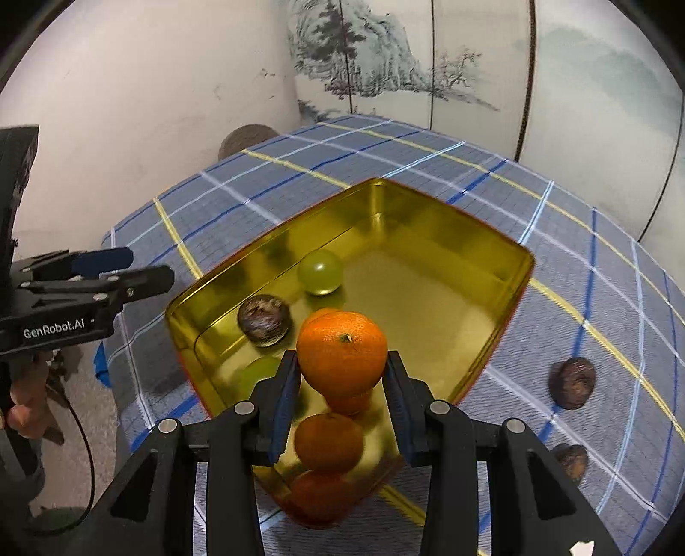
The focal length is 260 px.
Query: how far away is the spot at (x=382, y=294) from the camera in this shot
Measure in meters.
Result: 0.214m
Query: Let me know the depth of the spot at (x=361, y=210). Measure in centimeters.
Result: 26.2cm
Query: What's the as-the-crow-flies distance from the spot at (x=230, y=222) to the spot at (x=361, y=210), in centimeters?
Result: 16.8cm
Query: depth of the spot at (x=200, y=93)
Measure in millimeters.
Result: 1061mm
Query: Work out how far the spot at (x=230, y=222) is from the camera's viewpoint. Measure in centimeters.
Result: 30.8cm
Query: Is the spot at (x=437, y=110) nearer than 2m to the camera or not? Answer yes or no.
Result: yes
